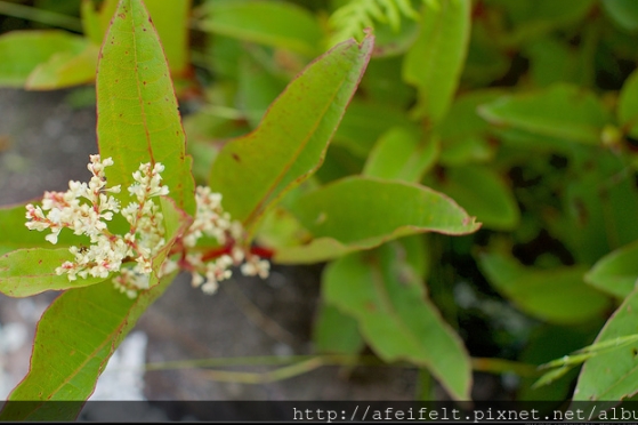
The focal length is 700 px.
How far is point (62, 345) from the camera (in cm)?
26.2
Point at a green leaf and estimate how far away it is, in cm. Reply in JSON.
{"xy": [139, 104], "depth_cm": 26.5}
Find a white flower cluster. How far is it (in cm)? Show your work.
Location: (142, 233)
Edges: (27, 208), (267, 263)
Apparent span = √((267 − 27)² + (263 − 208)²) = 246 px
Real span ≈ 9.1 cm
Distance from the camera = focal length × real span / apparent span = 700 × 9.1 / 246 = 25.9 cm
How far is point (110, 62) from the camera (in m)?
0.257
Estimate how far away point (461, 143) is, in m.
0.402
